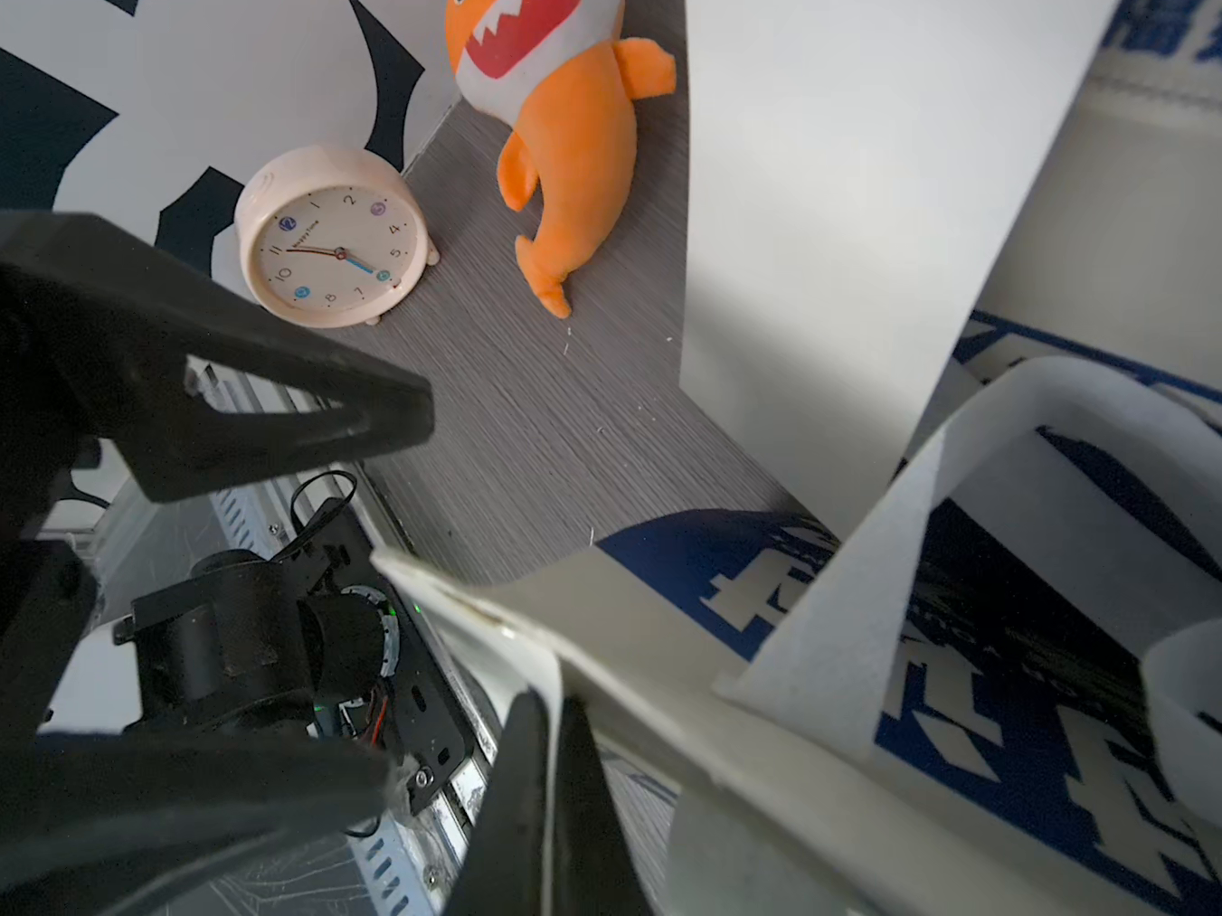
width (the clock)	12.1 centimetres
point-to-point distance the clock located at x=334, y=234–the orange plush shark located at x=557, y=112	17.1 centimetres
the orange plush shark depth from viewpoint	36.3 centimetres
